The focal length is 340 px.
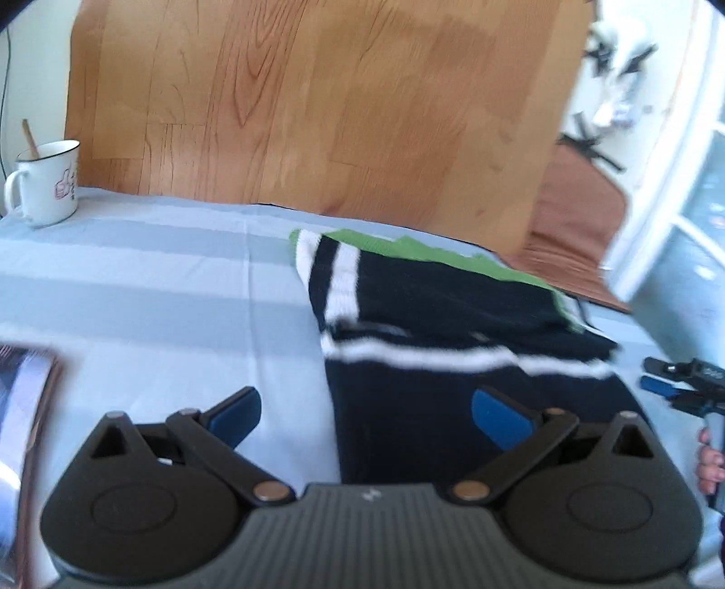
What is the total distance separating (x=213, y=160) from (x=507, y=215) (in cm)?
46.0

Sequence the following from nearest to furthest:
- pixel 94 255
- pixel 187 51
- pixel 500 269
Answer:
pixel 94 255 → pixel 187 51 → pixel 500 269

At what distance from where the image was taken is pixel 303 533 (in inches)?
1.84

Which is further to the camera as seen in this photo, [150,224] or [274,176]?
[274,176]

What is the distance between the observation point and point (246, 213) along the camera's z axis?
389mm

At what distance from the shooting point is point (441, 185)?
47.6cm

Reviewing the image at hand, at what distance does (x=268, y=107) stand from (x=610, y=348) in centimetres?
52.2

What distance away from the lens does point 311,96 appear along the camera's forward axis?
360 mm

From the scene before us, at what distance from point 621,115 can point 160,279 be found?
27.38 inches

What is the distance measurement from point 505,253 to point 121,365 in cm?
56.3

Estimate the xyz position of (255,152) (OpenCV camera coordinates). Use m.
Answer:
(-0.149, -0.208, 0.387)

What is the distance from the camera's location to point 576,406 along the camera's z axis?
0.844ft

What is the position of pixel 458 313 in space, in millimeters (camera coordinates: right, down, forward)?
(78, 2, 289)

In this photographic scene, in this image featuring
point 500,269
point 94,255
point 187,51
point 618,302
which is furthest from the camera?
point 618,302

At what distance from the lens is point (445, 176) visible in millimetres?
468

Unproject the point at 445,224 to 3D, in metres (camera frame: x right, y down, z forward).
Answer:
(0.120, -0.138, 0.515)

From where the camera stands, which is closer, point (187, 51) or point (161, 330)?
point (161, 330)

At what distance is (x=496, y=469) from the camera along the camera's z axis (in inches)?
2.58

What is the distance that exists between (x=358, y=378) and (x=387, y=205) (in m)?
0.333

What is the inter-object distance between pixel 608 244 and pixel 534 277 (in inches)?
15.54

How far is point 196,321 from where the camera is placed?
0.219 m

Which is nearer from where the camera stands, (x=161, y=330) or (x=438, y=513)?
(x=438, y=513)

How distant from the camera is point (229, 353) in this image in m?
0.208
